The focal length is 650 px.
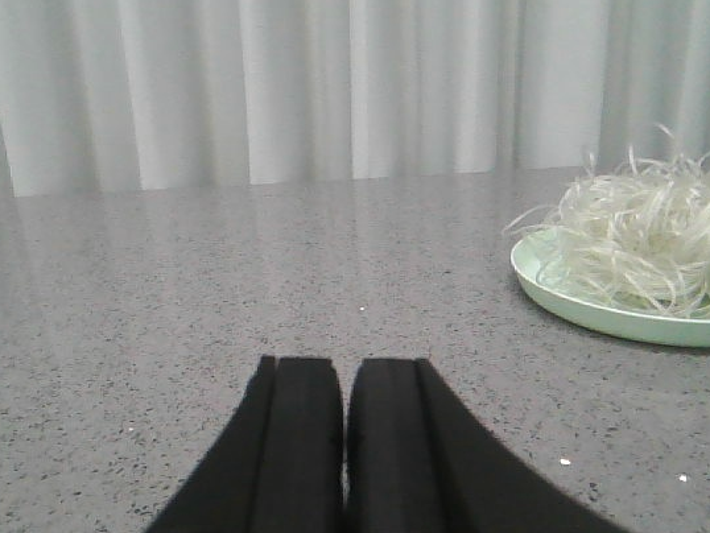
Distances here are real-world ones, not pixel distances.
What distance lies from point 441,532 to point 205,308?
37.3 cm

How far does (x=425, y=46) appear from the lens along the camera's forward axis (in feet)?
2.488

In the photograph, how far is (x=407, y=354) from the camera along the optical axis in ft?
1.178

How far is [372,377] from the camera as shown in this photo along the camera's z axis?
0.361 ft

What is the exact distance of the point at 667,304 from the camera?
0.367m

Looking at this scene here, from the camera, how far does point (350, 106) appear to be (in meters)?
0.771

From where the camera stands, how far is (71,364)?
36.4cm

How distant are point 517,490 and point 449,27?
29.31 inches

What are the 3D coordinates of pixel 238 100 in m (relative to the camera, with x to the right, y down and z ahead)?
(-0.139, -0.197, 0.767)

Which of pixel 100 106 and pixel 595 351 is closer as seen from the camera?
pixel 595 351

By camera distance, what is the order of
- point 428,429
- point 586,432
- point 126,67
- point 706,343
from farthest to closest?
1. point 126,67
2. point 706,343
3. point 586,432
4. point 428,429

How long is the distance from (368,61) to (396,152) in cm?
11.5

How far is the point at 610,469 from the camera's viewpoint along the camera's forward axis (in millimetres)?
262

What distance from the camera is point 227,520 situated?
7.2 centimetres

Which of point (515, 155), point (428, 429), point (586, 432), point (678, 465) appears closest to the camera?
point (428, 429)

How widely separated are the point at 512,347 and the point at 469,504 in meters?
0.297

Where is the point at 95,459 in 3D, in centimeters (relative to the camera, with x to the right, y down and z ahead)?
(-11.1, 8.3, 28.0)

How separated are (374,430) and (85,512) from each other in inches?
7.91

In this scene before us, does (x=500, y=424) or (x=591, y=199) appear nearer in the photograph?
(x=500, y=424)

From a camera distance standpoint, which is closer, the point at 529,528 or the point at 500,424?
the point at 529,528

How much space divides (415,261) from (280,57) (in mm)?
369

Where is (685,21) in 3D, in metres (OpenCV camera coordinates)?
(0.384, -0.285, 0.757)

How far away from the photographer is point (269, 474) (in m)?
0.082
